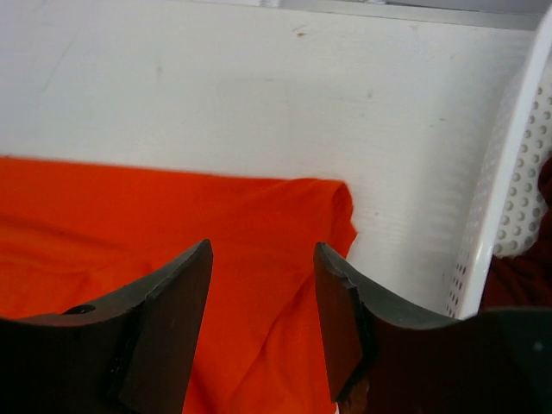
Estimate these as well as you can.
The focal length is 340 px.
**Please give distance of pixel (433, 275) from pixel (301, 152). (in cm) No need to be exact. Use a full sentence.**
The 3D distance between pixel (433, 275) and pixel (301, 152) comes to 15 centimetres.

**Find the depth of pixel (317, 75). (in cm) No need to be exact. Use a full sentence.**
From the viewpoint of this photo, pixel (317, 75) is 29 centimetres away.

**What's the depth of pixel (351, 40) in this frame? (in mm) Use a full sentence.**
The z-distance from the camera to pixel (351, 40) is 291 millimetres.

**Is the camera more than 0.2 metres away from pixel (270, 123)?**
Yes

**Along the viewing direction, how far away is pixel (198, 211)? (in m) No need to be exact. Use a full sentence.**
Along the camera's viewing axis, pixel (198, 211) is 0.30 metres out.

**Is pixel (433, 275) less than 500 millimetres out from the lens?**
Yes

